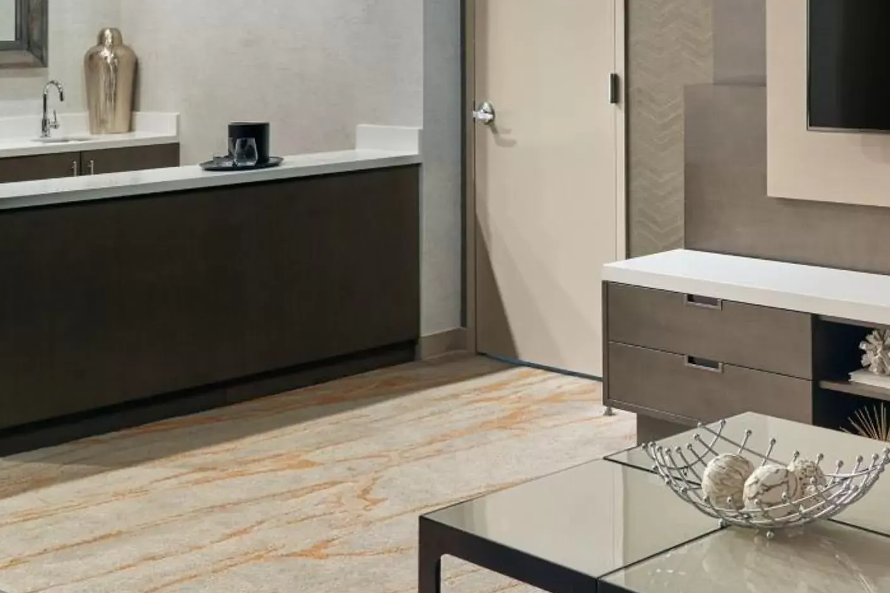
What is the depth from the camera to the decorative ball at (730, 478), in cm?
242.2
